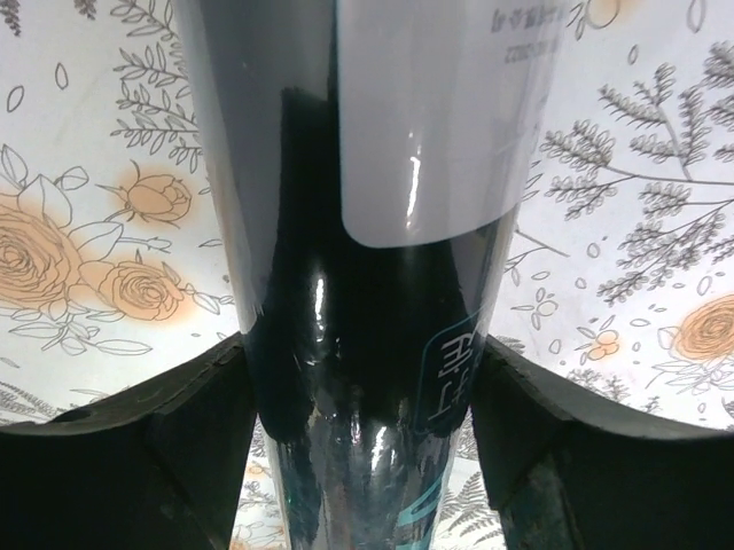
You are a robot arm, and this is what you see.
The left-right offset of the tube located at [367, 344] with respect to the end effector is 0.2 cm right.
